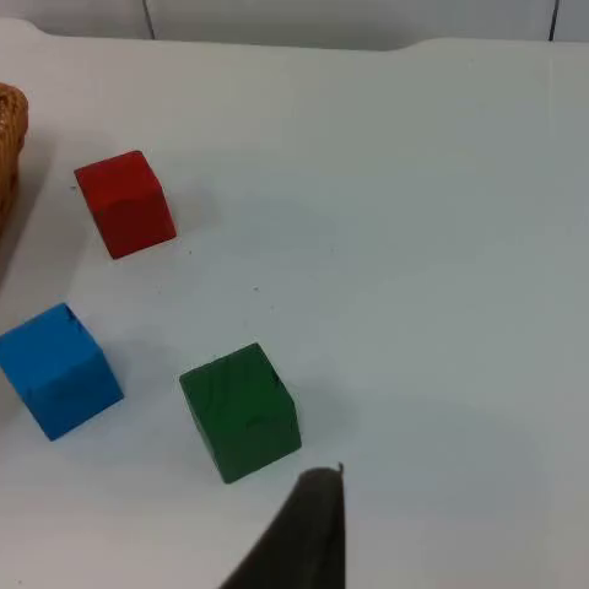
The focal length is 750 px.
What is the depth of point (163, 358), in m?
0.482
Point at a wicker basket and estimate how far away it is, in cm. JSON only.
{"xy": [5, 101], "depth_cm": 56.0}
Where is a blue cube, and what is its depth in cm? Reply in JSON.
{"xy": [57, 368], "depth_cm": 41.8}
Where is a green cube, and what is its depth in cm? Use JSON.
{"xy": [239, 401], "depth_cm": 40.1}
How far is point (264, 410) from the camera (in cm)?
39.7
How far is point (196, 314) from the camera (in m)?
0.506
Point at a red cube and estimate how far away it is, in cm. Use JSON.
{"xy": [123, 190], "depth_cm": 51.3}
